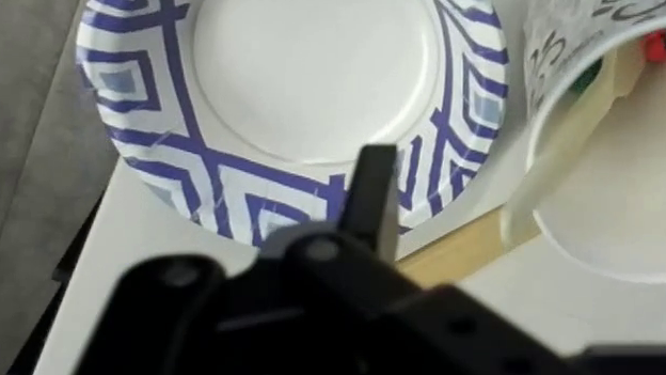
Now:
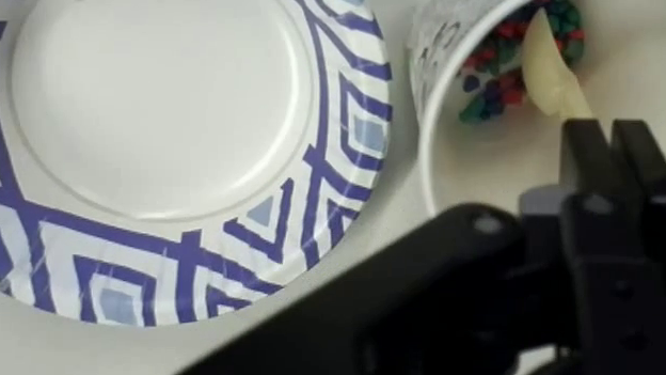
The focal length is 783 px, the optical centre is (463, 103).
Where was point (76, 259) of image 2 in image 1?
[247, 196]
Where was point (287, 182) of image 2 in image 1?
[416, 138]
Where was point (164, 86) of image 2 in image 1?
[315, 55]
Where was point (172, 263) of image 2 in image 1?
[322, 202]
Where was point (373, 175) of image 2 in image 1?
[489, 143]
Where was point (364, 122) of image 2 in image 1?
[483, 98]
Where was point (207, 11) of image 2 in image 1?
out of view
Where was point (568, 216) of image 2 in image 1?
on the gripper
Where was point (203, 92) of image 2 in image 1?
[346, 61]
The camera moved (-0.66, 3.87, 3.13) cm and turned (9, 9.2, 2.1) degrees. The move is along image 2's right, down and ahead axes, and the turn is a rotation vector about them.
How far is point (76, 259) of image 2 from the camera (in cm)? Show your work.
In image 1: (247, 196)
Lens distortion: small
Without the rotation = (247, 196) rotated by (-9, -9.2, -2.1) degrees = (100, 345)
Parallax in y = 345 - 259 = 86 px
Pixels from centre = 345 - 103 = 242 px
Depth = (focal length × move down - pixels from centre × move ahead) / parallax = (783 × 3.87 - 242 × 3.13) / 86 = (3030.21 - 757.46) / 86 = 2272.75 / 86 = 26.4 cm
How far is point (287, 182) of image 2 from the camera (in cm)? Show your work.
In image 1: (416, 138)
Lens distortion: small
Without the rotation = (416, 138) rotated by (-9, -9.2, -2.1) degrees = (289, 270)
Parallax in y = 270 - 182 = 88 px
Pixels from centre = 270 - 103 = 167 px
Depth = (focal length × move down - pixels from centre × move ahead) / parallax = (783 × 3.87 - 167 × 3.13) / 88 = (3030.21 - 522.71) / 88 = 2507.5 / 88 = 28.5 cm
